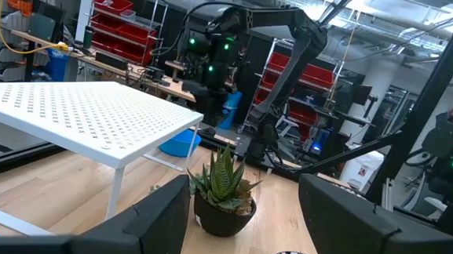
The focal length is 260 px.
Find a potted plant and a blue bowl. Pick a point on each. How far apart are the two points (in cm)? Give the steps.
Potted plant: pixel (224, 202), depth ~ 36.0 cm
Blue bowl: pixel (175, 147), depth ~ 63.2 cm
Offset in the image plane ~ 14.1 cm
Depth offset = 63.2 - 36.0 = 27.2 cm
Straight-line distance = sqrt(offset in the image plane**2 + depth offset**2) = sqrt(14.1**2 + 27.2**2) = 30.6 cm
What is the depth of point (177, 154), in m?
0.640
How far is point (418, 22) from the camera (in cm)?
360.4
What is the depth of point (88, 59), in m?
2.137
